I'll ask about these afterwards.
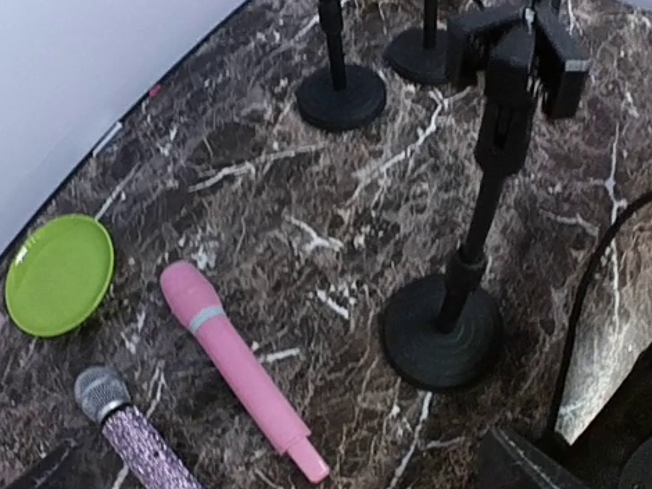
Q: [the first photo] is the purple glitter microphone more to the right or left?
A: Left.
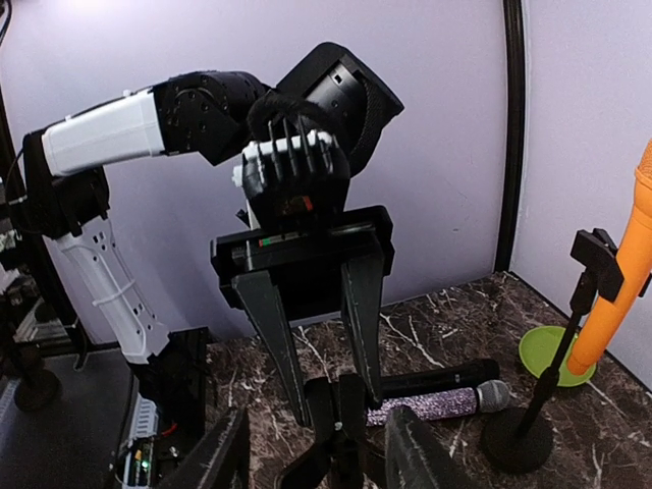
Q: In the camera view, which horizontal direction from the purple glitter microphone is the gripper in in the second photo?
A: Left.
